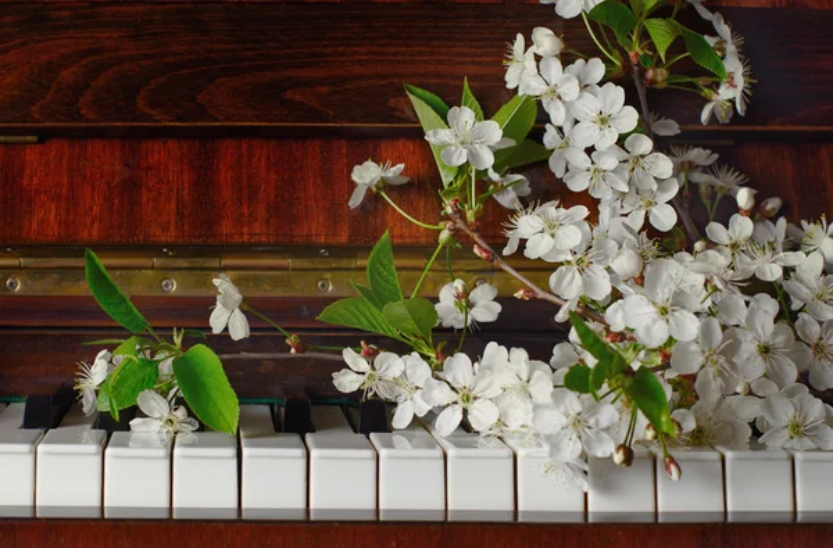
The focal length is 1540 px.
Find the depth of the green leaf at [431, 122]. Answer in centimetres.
59.6 cm
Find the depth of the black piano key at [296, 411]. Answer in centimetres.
56.5 cm
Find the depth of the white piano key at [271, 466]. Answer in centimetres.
52.2 cm
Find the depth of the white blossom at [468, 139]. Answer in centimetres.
57.6 cm
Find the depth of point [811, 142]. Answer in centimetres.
63.7 cm
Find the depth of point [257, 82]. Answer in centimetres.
60.9 cm
